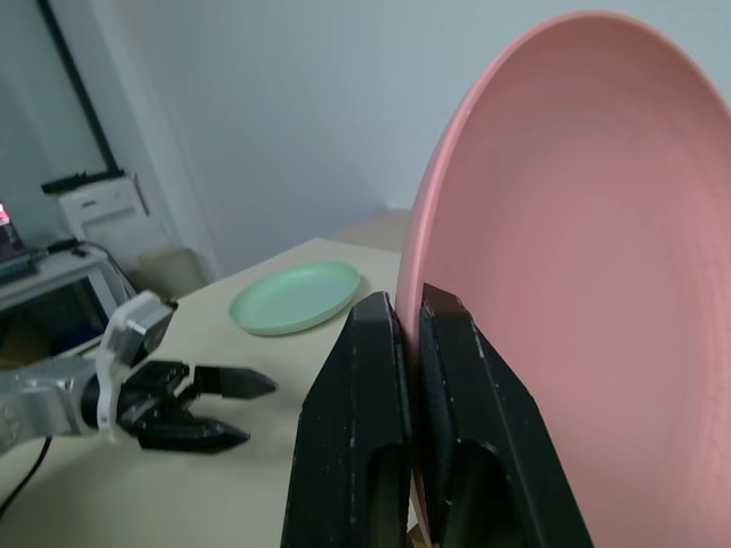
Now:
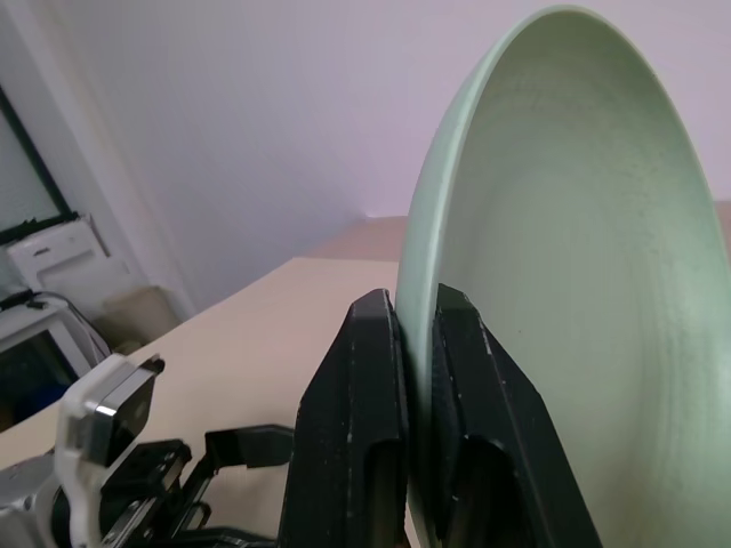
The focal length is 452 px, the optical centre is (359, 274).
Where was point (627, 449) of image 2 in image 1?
hidden
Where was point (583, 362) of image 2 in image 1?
hidden
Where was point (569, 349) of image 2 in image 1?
hidden
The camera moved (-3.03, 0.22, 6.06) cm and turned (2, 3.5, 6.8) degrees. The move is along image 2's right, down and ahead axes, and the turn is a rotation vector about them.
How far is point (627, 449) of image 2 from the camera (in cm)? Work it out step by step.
Same point in image 1: hidden, so can't triangulate
Estimated depth ≈ 16.5 cm
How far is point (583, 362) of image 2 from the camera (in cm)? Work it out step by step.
Same point in image 1: hidden, so can't triangulate
Estimated depth ≈ 15.6 cm
